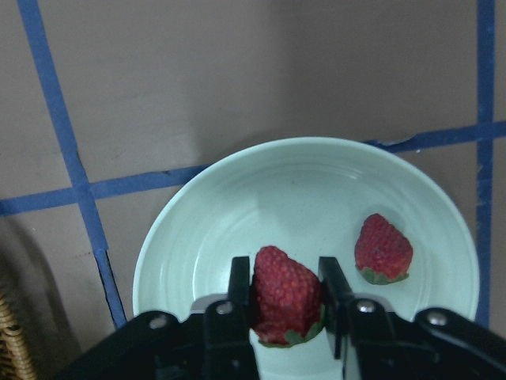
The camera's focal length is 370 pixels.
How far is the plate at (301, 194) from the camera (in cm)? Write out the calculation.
Real span ~ 16.9 cm
Opposite edges: (150, 229), (467, 228)
Apparent span = sqrt((467 - 150)**2 + (229 - 228)**2) = 317 px
Depth = focal length * real span / apparent span = 370 * 16.9 / 317 = 19.7 cm
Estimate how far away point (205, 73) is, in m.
0.20
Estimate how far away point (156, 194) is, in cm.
21.5
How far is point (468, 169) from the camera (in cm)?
21.9
